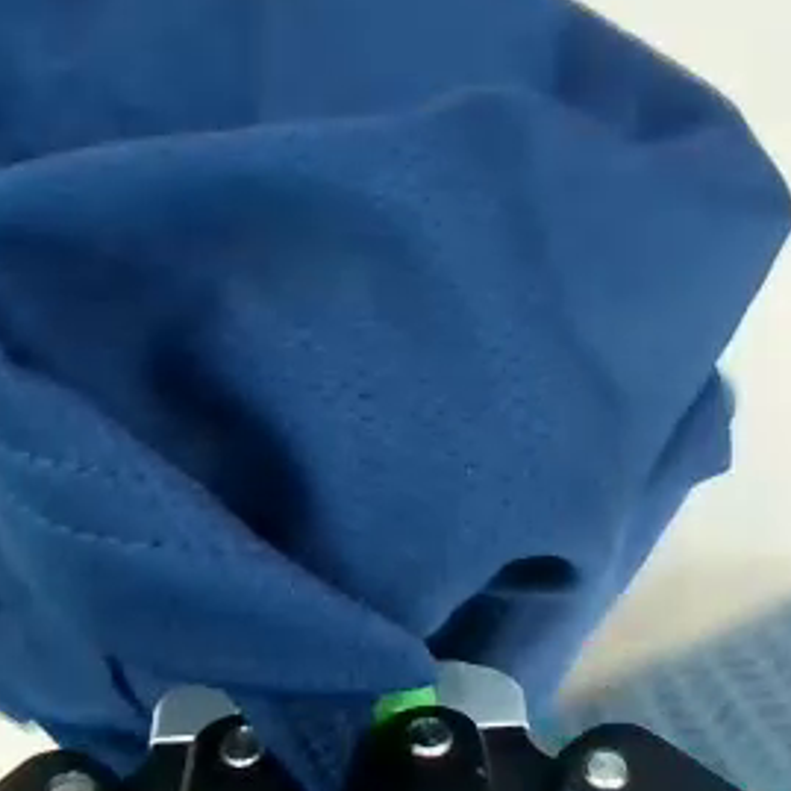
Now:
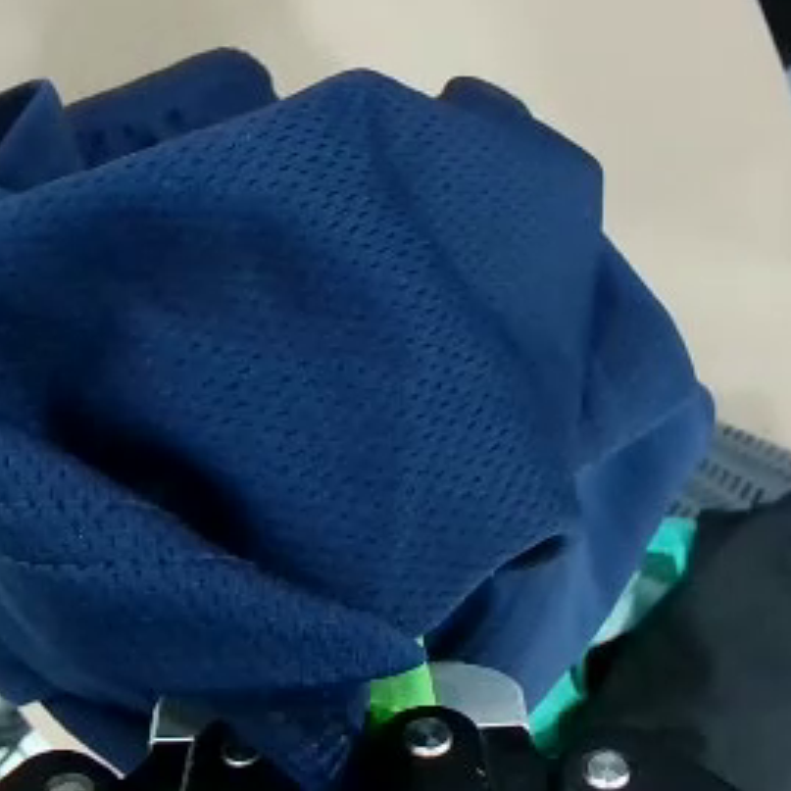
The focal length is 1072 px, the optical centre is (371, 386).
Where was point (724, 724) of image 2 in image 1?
out of view
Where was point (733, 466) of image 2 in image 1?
out of view
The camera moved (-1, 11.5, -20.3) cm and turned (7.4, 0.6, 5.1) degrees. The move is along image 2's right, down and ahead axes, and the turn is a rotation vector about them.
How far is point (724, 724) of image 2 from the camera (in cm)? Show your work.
In image 1: out of view, so can't triangulate
Depth ≈ 44.3 cm
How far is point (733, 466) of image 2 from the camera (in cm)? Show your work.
In image 1: out of view, so can't triangulate
Depth ≈ 59.0 cm
